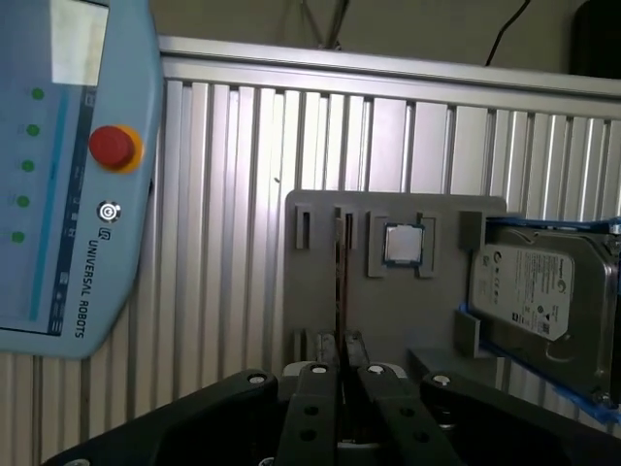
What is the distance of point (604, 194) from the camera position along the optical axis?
374mm

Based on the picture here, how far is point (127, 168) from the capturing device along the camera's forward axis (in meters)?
0.297

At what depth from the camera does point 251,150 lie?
33.7cm

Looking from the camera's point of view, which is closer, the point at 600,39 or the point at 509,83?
the point at 509,83

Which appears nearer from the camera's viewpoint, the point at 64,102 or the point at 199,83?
the point at 64,102

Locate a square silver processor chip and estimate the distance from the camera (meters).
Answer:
(403, 242), 0.337 meters

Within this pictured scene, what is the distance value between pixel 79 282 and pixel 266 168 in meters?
0.178

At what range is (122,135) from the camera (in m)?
0.278

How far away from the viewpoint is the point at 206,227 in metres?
0.338

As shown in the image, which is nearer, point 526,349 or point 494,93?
point 526,349

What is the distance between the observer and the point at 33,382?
336 mm

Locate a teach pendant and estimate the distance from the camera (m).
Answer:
(68, 175), 0.296 m

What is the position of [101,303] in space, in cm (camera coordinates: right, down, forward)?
(-16.7, 5.2, 30.3)

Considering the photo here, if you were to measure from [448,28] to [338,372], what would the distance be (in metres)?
1.289

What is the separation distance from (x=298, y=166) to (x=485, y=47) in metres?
1.114

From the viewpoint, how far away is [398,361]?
14.03 inches

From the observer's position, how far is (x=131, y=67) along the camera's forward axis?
11.50 inches

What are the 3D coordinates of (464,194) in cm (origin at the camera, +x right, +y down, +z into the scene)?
(14.3, -4.0, 35.7)

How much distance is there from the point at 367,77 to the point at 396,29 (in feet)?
3.051
